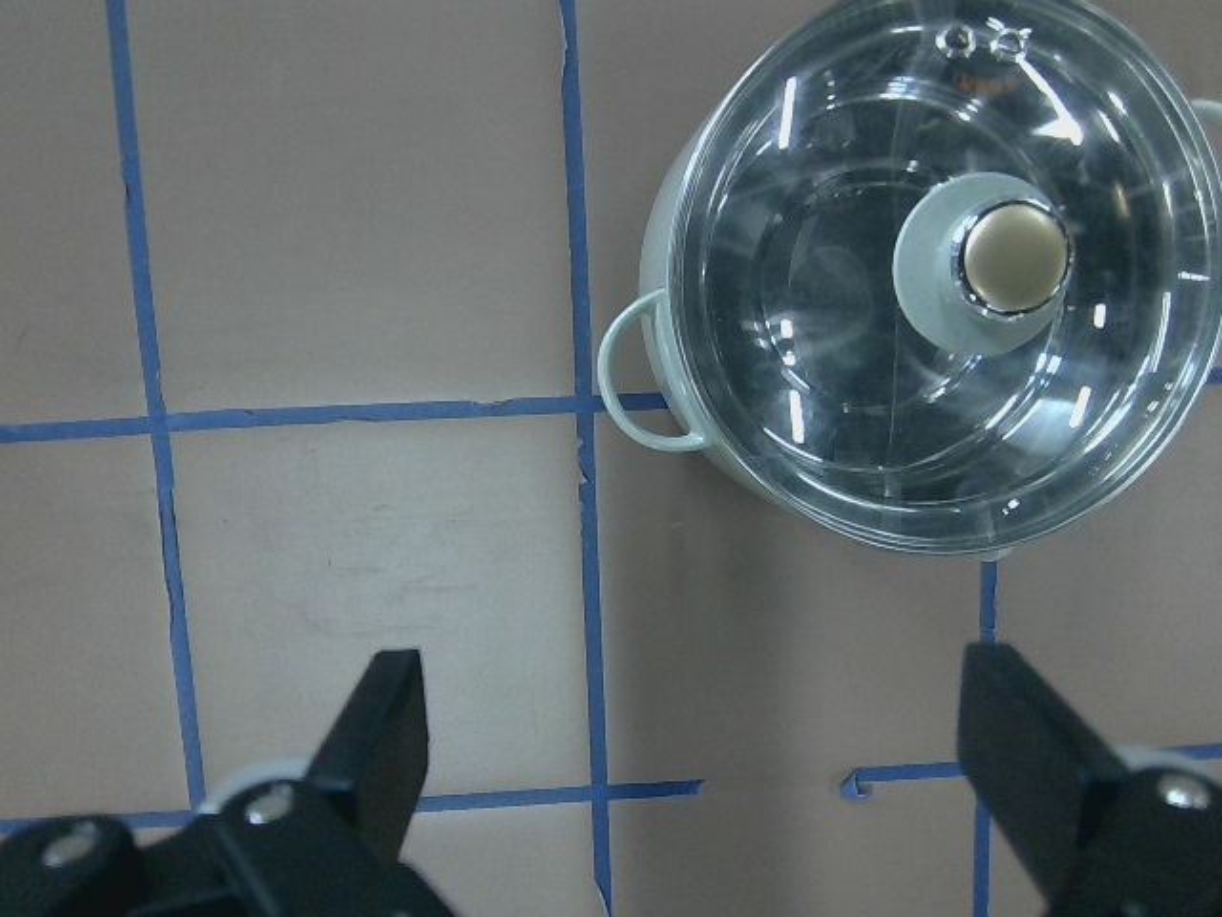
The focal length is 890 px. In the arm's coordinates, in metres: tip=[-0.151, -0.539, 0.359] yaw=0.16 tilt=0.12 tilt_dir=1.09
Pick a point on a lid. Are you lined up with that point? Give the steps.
Lid: pixel (913, 142)
Where the gripper would land: (616, 457)
Offset right in the picture ≈ 0.142 m
Offset up in the picture ≈ 0.156 m
Picture right, in the arm's axes = (cos(yaw), sin(yaw)) = (cos(0.16), sin(0.16)) = (0.987, 0.159)
Picture up, in the arm's axes = (-sin(yaw), cos(yaw)) = (-0.159, 0.987)
Move = offset right × picture right + offset up × picture up = 0.142 × (0.987, 0.159) + 0.156 × (-0.159, 0.987) = (0.115, 0.177) m
Target = tip + move = (-0.151, -0.539) + (0.115, 0.177) = (-0.036, -0.362) m
Distance to move = √(0.115² + 0.177²) = 0.211 m
Lined up (within 0.02 m)? 0.211 ≥ 0.02, so no
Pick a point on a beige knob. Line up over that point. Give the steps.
Beige knob: pixel (1016, 253)
Where the gripper would land: (616, 457)
Offset right in the picture ≈ 0.139 m
Offset up in the picture ≈ 0.092 m
Picture right, in the arm's axes = (cos(yaw), sin(yaw)) = (cos(0.16), sin(0.16)) = (0.987, 0.159)
Picture up, in the arm's axes = (-sin(yaw), cos(yaw)) = (-0.159, 0.987)
Move = offset right × picture right + offset up × picture up = 0.139 × (0.987, 0.159) + 0.092 × (-0.159, 0.987) = (0.123, 0.113) m
Target = tip + move = (-0.151, -0.539) + (0.123, 0.113) = (-0.028, -0.426) m
Distance to move = √(0.123² + 0.113²) = 0.167 m
Lined up before moving (within 0.02 m)? 0.167 ≥ 0.02, so no
